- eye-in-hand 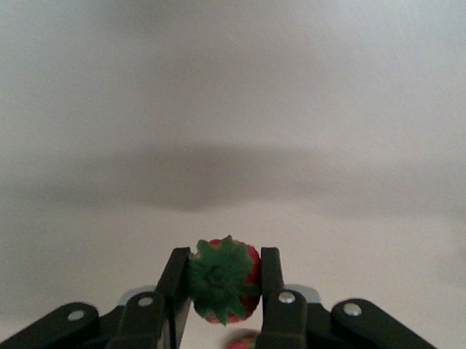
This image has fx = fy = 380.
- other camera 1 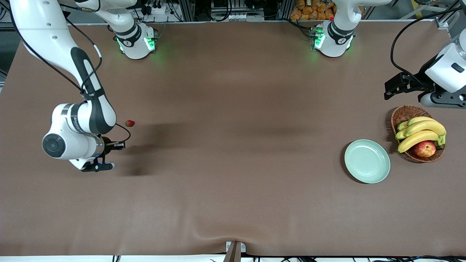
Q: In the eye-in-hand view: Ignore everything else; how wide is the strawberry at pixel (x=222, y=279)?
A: A grasp on the strawberry at pixel (x=222, y=279) requires a jaw opening of about 2.6 centimetres.
